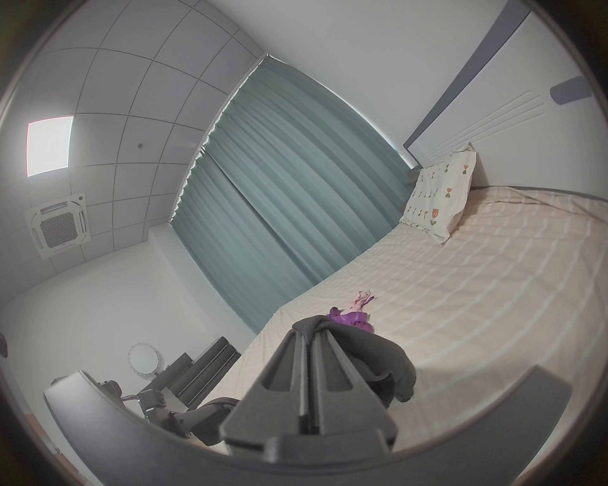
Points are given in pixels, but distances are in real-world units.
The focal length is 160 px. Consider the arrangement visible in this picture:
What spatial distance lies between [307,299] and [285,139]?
1.665m

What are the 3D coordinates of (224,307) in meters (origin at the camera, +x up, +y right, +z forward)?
(-1.128, -1.401, 2.626)

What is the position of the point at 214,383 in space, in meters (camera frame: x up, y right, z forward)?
(-1.937, -1.222, 1.664)

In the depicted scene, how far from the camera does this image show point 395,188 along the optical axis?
1.436 meters

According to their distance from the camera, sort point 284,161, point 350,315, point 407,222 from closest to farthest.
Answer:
point 350,315 → point 407,222 → point 284,161

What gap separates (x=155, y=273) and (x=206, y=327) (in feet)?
4.433

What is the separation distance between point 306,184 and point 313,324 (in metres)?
1.739

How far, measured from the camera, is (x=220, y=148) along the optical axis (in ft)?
6.286

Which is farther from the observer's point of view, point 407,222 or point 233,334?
point 233,334

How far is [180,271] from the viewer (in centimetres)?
242.3

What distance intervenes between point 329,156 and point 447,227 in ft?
4.356

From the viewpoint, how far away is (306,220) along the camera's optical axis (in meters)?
1.805

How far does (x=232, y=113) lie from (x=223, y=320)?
3149 mm

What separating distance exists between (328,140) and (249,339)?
3.158m

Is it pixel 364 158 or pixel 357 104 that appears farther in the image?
pixel 364 158

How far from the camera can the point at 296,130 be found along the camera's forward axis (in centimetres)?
155.7

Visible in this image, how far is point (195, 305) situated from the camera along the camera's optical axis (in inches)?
92.12

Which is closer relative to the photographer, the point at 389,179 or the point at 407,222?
the point at 407,222

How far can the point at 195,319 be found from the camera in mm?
2392

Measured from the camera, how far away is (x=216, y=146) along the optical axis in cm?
192.8

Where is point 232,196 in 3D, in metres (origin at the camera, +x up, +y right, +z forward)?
(0.627, -0.942, 2.040)

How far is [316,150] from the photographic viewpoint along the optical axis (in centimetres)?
155.8

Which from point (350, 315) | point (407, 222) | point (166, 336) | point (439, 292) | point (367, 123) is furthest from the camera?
point (166, 336)
